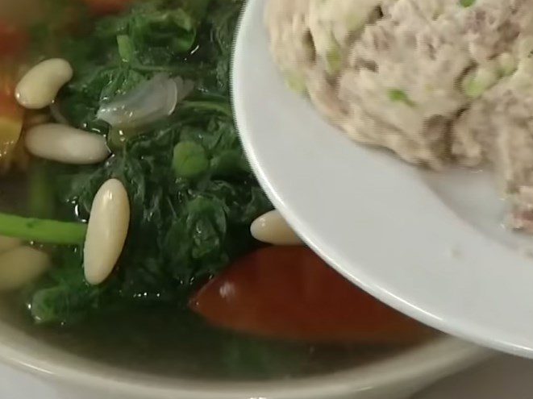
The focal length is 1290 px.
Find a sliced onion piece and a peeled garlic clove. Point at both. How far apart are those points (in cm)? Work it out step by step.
Sliced onion piece: at (145, 102), depth: about 31.6 cm
Peeled garlic clove: at (106, 230), depth: about 28.8 cm
Difference in the image plane: about 2.8 cm
Depth difference = 31.6 - 28.8 = 2.8 cm
Total distance = sqrt(difference in the image plane^2 + depth difference^2) = sqrt(2.8^2 + 2.8^2) = 4.0 cm
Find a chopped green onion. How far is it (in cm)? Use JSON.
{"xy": [189, 160], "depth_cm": 30.0}
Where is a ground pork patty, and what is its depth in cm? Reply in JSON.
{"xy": [405, 16], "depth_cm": 23.5}
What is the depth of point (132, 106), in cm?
31.5
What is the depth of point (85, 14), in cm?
34.5
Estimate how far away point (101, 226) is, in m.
0.288
